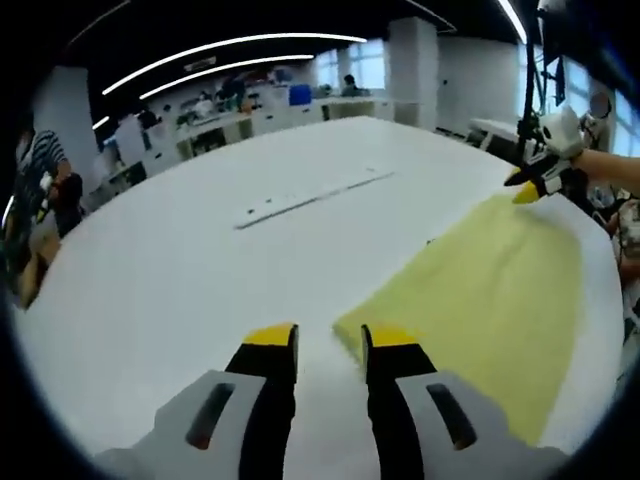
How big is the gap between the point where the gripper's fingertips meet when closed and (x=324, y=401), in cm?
6.2

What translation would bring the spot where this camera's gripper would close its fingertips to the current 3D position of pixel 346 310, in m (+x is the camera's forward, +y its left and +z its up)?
(0.044, -0.017, -0.011)

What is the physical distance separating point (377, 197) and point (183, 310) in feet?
0.955

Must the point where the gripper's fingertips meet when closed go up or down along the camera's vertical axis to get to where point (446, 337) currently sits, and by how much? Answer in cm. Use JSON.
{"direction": "down", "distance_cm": 2.7}

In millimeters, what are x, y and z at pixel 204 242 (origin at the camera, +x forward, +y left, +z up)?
(253, 168, -8)

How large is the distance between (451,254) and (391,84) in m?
4.565

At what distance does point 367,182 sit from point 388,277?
0.202 metres

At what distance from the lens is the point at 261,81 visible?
419.7cm

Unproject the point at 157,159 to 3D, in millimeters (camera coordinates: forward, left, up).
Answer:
(1403, 1601, 721)

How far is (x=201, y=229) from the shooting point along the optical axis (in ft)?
0.914

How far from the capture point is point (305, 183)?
35.7 cm

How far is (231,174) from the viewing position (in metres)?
0.438

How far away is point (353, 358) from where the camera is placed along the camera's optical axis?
5.32 inches

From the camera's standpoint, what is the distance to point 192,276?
20.6cm

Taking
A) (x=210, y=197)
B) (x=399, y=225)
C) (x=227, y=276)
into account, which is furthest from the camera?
(x=210, y=197)

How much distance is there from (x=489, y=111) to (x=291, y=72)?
15.733 feet

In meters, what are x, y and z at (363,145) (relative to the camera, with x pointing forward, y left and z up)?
(0.518, -0.092, 0.240)

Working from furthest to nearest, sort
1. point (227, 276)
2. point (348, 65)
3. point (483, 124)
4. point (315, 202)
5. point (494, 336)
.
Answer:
1. point (348, 65)
2. point (483, 124)
3. point (315, 202)
4. point (227, 276)
5. point (494, 336)

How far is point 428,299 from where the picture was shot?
0.529 ft

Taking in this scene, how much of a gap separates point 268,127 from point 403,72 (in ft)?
9.985

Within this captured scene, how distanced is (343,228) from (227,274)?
144 mm

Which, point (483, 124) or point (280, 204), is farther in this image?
point (483, 124)

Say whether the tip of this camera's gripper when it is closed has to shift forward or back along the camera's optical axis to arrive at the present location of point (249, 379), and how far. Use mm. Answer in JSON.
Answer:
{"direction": "back", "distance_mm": 65}

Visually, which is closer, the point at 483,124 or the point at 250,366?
the point at 250,366

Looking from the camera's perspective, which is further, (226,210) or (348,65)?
(348,65)

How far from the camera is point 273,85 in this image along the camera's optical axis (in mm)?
4354

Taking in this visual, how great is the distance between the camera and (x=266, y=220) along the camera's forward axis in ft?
0.918
